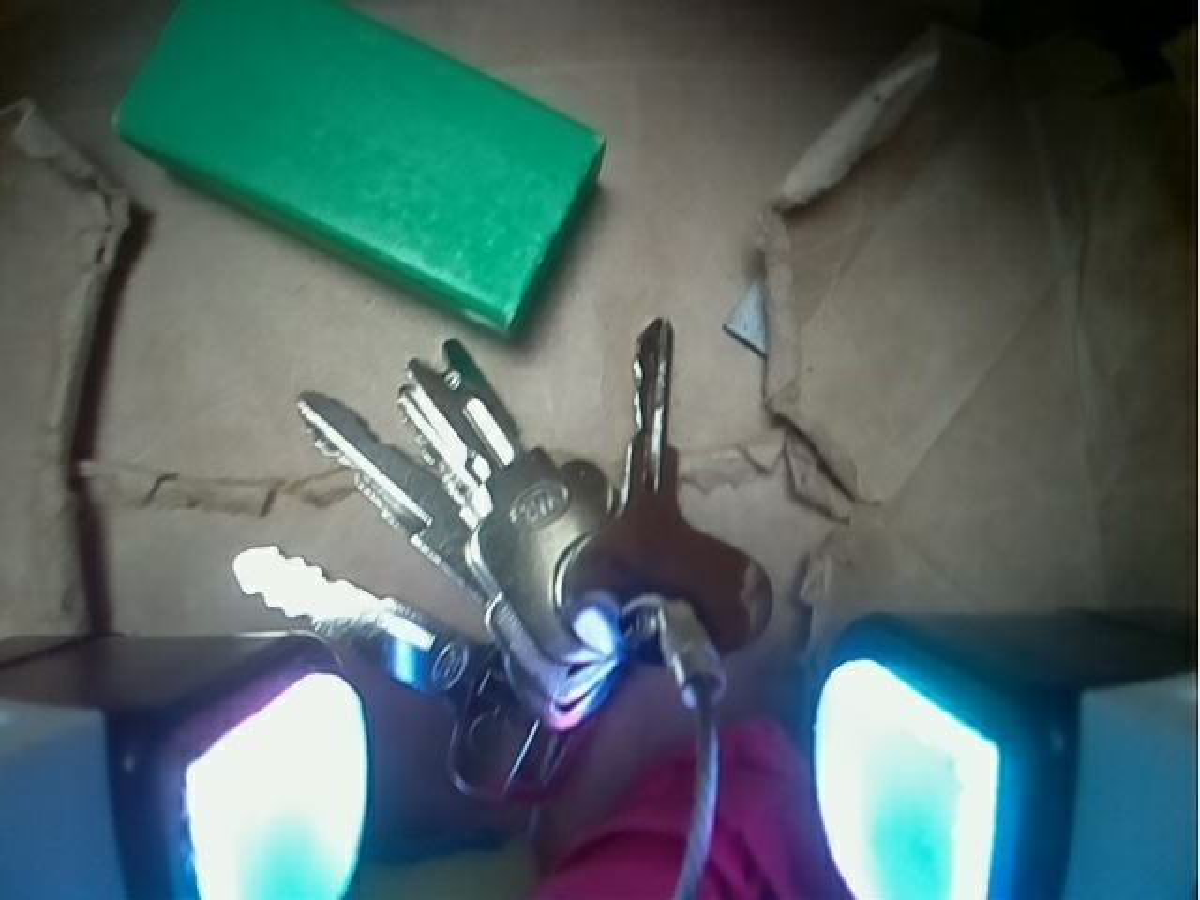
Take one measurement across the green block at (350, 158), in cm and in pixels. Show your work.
True span ≈ 3.0 cm
Edge pixels: (311, 238), (410, 38)
Apparent span = √((410 − 311)² + (238 − 38)²) = 223 px
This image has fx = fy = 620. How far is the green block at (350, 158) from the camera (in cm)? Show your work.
Depth = focal length × true span ÷ apparent span = 620 × 3.0 ÷ 223 = 8.3 cm
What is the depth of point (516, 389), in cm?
9.3
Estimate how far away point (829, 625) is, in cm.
9.2
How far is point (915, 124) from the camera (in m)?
0.093
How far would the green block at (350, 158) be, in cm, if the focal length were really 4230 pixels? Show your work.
Depth = focal length × true span ÷ apparent span = 4230 × 3.0 ÷ 223 = 56.9 cm
